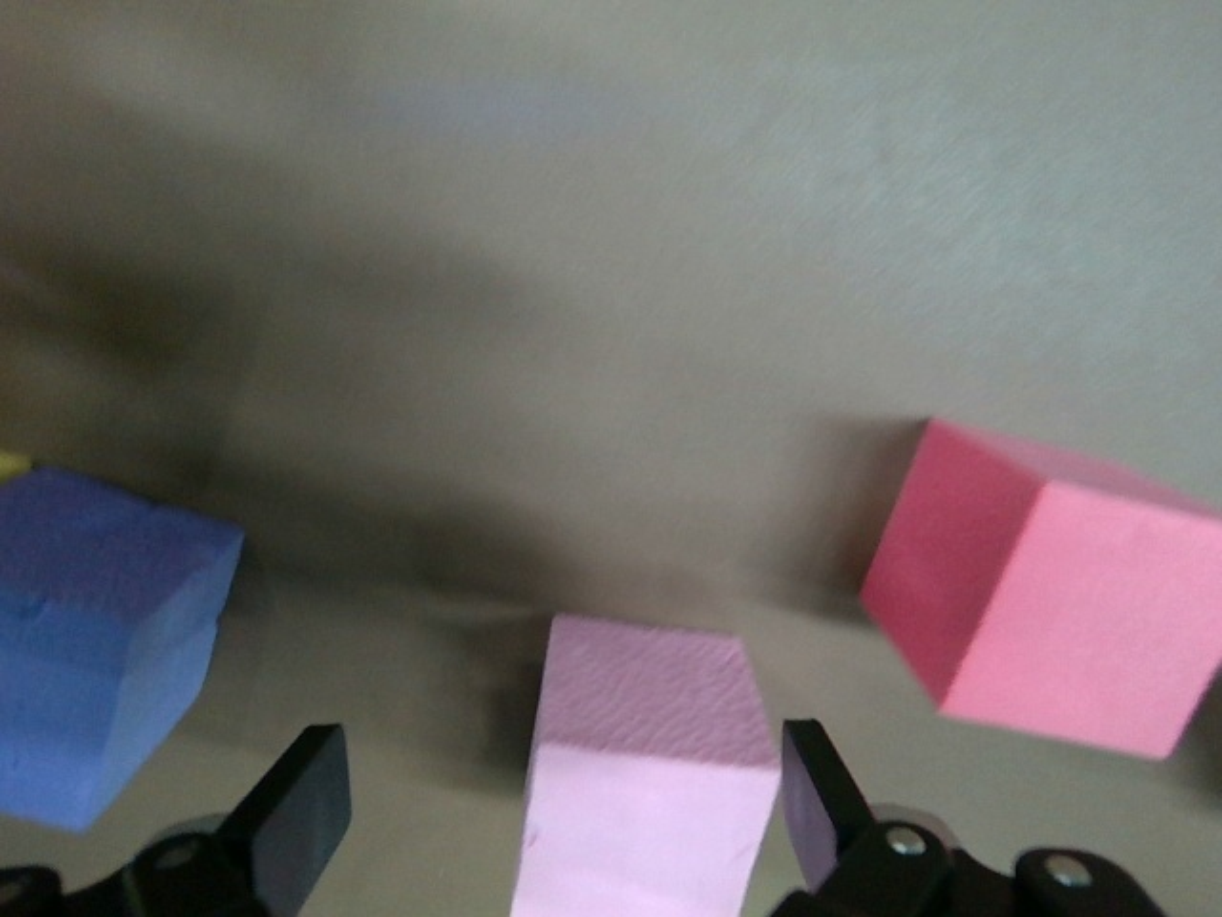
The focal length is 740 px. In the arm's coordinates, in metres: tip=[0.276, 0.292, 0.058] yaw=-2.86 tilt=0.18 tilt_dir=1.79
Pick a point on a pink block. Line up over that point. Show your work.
Pink block: pixel (650, 784)
Spot straight below the gripper: (580, 596)
Error right in the image: about 0.018 m
Error up in the image: about -0.017 m
Image right, in the arm's axes = (cos(yaw), sin(yaw)) = (cos(-2.86), sin(-2.86)) = (-0.961, -0.278)
Image up, in the arm's axes = (-sin(yaw), cos(yaw)) = (0.278, -0.961)
Move = error right * image right + error up * image up = 0.018 * (-0.961, -0.278) + (-0.017) * (0.278, -0.961) = (-0.022, 0.011) m
Target = tip + move = (0.276, 0.292) + (-0.022, 0.011) = (0.254, 0.303) m
Distance to move = sqrt((-0.022)^2 + 0.011^2) = 0.025 m
Lined up before the move (within 0.02 m)? 0.025 >= 0.02, so no
